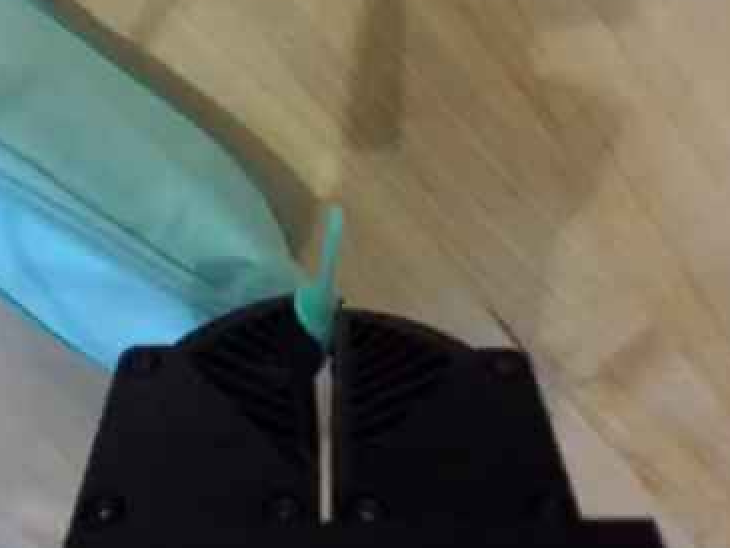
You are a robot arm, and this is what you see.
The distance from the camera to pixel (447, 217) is 27.3 cm.
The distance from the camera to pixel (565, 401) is 30.5 cm.
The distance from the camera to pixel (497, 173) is 26.8 cm.
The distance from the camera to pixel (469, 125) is 26.1 cm.
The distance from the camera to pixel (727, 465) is 31.9 cm.
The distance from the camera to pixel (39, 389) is 29.7 cm.
